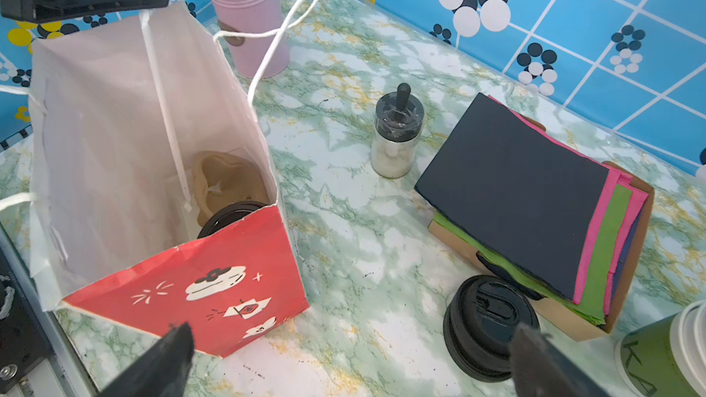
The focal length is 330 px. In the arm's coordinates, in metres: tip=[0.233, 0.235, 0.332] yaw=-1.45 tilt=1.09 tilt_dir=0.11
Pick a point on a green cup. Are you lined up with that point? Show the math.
Green cup: at (647, 349)
Where the gripper would land if lowered vertically: (339, 389)
Gap right in the picture ≈ 0.302 m
Gap up in the picture ≈ 0.027 m
Picture right, in the arm's axes = (cos(yaw), sin(yaw)) = (cos(-1.45), sin(-1.45)) = (0.121, -0.993)
Picture up, in the arm's axes = (-sin(yaw), cos(yaw)) = (0.993, 0.121)
Move = gap right × picture right + gap up × picture up = 0.302 × (0.121, -0.993) + 0.027 × (0.993, 0.121) = (0.063, -0.297) m
Target = tip + move = (0.233, 0.235) + (0.063, -0.297) = (0.296, -0.062) m
Length of the move = √(0.063² + (-0.297)²) = 0.304 m
Lined up (within 0.02 m)? 0.304 ≥ 0.02, so no
